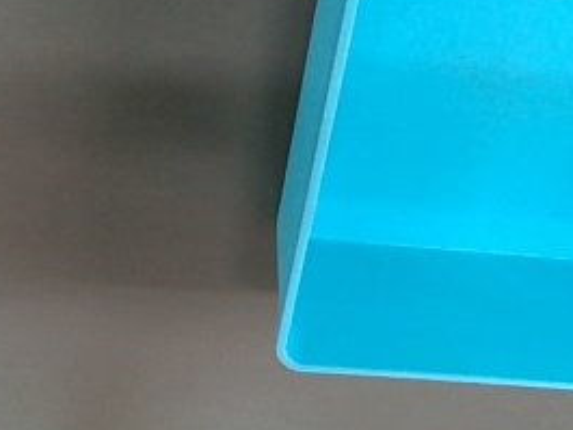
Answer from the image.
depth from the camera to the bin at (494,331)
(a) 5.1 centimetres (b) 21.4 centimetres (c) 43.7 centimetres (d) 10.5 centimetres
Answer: c
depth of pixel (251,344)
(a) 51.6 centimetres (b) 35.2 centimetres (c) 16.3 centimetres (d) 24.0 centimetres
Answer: a
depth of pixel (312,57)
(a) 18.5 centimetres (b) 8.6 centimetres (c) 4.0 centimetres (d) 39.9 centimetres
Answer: d
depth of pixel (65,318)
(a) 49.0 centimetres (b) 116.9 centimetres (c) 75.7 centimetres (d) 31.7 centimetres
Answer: a
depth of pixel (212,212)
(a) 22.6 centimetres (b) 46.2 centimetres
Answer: b
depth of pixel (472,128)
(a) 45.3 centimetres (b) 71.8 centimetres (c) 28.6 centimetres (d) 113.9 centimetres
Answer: a
